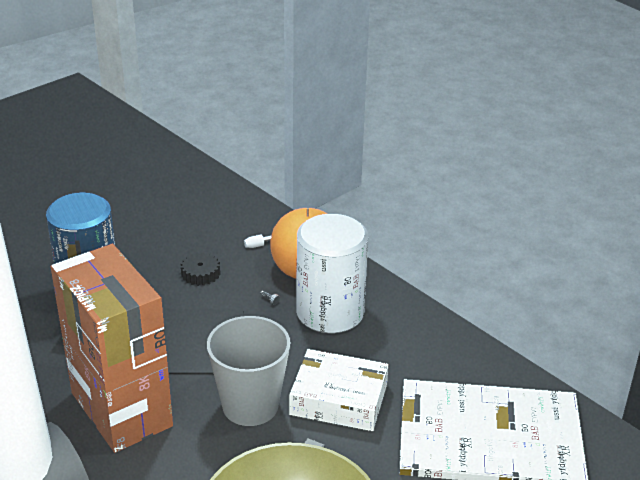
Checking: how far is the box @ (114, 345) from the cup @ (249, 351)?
Approximately 6.5 inches.
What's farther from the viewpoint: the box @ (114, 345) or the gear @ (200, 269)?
The gear.
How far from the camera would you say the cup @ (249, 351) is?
Approximately 41.0 inches.
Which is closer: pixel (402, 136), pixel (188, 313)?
Pixel (188, 313).
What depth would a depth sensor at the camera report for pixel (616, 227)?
Approximately 116.3 inches.
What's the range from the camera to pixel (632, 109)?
Approximately 138.1 inches.
